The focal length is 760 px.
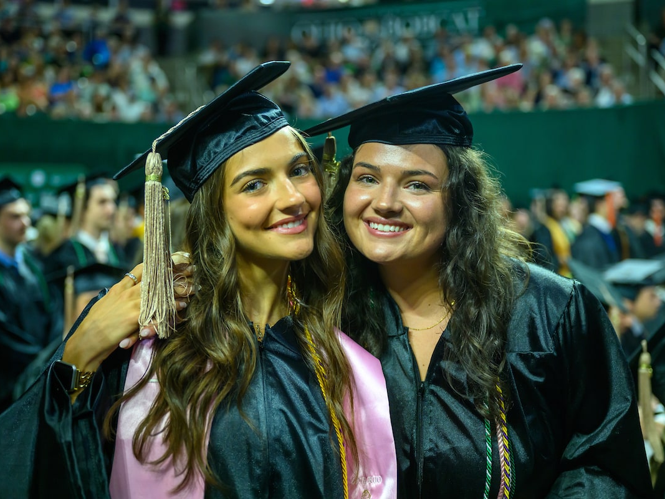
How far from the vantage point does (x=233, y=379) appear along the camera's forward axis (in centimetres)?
193

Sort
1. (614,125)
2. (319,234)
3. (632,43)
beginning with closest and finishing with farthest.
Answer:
1. (319,234)
2. (614,125)
3. (632,43)

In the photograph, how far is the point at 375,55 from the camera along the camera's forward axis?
14794 mm

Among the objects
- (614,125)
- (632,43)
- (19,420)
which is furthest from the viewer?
(632,43)

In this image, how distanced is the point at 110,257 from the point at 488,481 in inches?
184

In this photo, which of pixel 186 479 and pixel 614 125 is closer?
pixel 186 479

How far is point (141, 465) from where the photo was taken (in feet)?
6.10

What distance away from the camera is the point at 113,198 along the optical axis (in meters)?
6.31

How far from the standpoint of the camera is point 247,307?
2.12 metres

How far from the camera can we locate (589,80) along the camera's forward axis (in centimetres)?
1220

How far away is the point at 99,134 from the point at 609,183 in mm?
6684

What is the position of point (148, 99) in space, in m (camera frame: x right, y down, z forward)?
(-3.09, -2.51, 12.79)

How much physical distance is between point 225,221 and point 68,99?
10.2 meters

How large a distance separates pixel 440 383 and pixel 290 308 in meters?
0.49

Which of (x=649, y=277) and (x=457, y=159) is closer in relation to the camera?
(x=457, y=159)

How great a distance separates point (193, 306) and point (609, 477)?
4.10 ft

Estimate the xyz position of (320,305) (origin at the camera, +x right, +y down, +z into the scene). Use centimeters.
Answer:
(-4, 16, 219)

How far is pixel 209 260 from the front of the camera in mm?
2050

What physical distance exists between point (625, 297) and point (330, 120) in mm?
3913

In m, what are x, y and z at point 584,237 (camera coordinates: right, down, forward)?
(2.80, -0.13, 8.52)

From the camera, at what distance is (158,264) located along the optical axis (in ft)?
6.32

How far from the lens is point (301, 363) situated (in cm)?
208

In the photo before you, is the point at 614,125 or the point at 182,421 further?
the point at 614,125
